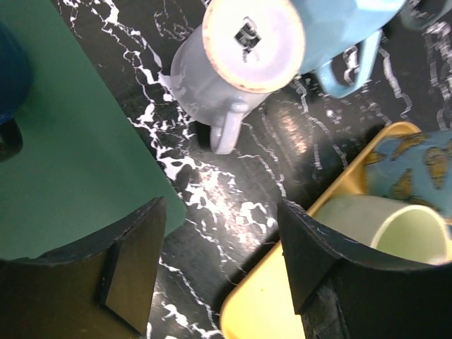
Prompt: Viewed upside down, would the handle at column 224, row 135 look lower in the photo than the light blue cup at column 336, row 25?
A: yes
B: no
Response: B

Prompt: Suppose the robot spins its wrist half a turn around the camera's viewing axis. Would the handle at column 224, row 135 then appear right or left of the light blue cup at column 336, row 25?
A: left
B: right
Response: B

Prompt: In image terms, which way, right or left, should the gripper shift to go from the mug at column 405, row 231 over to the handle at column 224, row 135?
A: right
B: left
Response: B

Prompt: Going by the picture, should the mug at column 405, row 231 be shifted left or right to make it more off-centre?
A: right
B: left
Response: A

